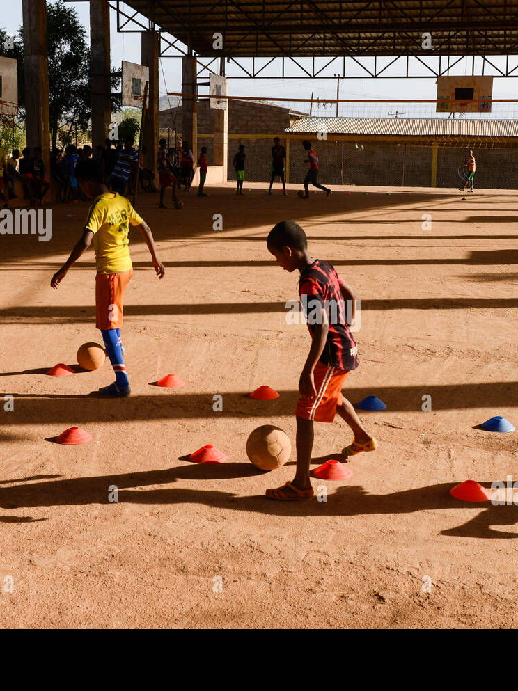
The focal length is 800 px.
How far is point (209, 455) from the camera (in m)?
5.312
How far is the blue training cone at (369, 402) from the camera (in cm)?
647.3
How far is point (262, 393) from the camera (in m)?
6.711
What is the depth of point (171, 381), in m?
6.955
